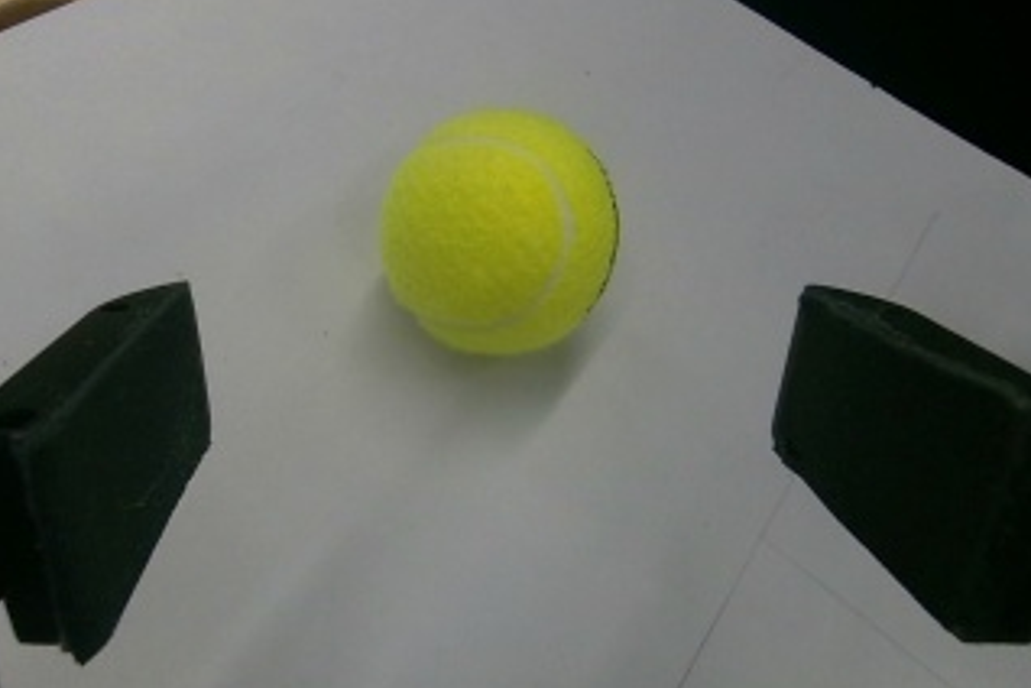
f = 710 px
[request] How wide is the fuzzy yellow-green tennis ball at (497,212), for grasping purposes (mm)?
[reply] 61
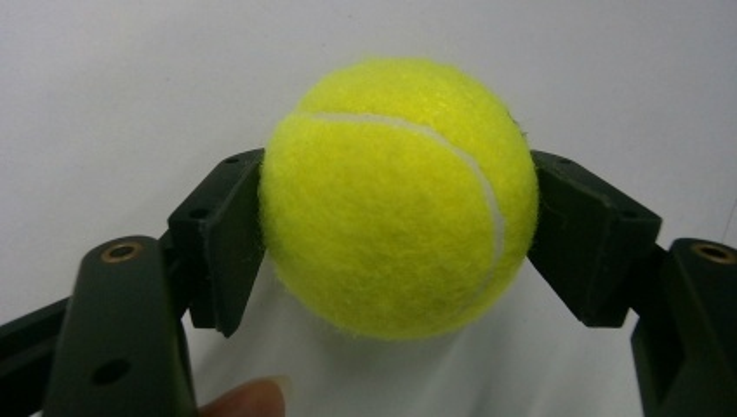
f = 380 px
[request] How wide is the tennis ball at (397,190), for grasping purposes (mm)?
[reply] 65
